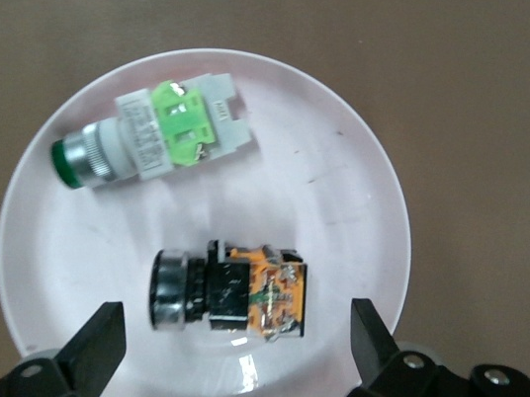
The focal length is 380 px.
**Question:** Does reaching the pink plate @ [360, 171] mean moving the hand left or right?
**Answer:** right

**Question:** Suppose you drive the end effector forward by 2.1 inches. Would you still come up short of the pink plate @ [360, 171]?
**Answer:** No.

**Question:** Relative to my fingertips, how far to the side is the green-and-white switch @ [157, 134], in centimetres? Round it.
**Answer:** I'd say 3 centimetres left.

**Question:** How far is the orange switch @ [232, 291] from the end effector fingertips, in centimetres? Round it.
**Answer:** I'd put it at 1 centimetre.

